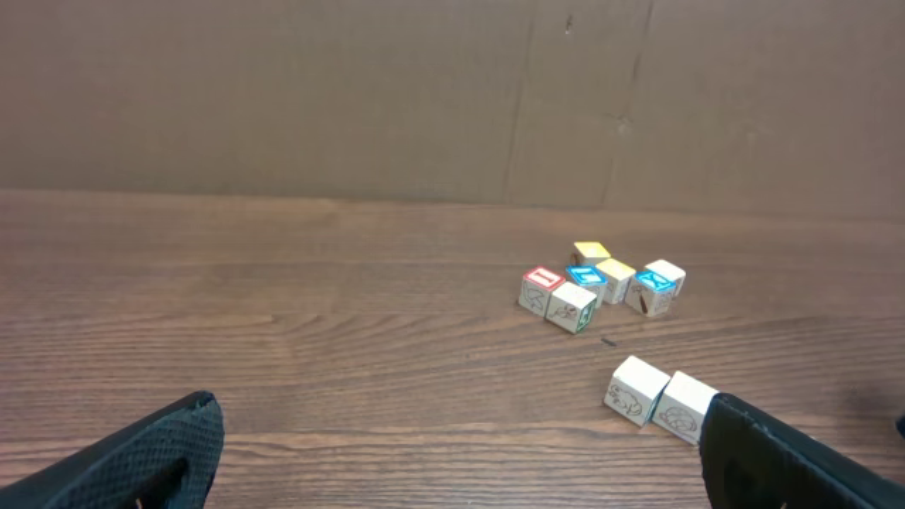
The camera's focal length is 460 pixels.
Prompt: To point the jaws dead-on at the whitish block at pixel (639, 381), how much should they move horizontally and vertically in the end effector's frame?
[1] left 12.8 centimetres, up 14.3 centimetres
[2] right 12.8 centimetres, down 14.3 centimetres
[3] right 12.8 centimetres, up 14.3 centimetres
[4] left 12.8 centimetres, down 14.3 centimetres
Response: 2

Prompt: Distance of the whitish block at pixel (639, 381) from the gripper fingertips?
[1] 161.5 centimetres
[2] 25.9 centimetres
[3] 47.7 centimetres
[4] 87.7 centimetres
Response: 2

